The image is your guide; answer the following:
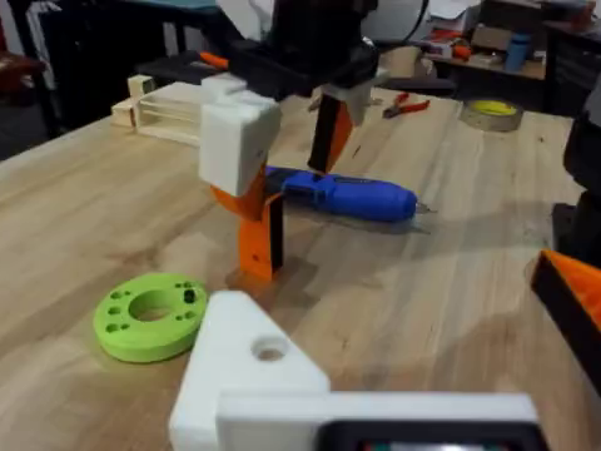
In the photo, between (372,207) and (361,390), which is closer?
(361,390)

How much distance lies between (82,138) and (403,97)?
0.575 m

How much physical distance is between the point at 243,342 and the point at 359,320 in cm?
27.1

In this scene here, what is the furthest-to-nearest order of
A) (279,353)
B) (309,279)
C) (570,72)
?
(570,72)
(309,279)
(279,353)

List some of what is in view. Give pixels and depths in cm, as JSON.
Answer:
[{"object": "tape roll", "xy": [493, 113], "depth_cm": 77.8}, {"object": "screwdriver", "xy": [337, 193], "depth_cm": 51.1}]

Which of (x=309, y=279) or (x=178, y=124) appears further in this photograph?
(x=178, y=124)

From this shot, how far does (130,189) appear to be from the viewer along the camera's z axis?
1.896 ft

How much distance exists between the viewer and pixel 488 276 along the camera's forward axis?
0.445 m

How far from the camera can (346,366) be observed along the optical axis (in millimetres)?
349

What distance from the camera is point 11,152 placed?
8.343 ft

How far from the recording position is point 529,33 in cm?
213.2

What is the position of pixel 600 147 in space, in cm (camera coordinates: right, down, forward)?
(26.2, -6.8, 38.5)

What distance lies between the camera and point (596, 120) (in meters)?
0.383

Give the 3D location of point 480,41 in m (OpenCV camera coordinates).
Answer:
(0.899, -0.916, 2.239)

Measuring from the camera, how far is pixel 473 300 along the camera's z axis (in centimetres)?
41.5

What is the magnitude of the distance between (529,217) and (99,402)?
19.22 inches

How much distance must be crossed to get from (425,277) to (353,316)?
0.093 metres

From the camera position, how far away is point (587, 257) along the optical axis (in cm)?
44.4
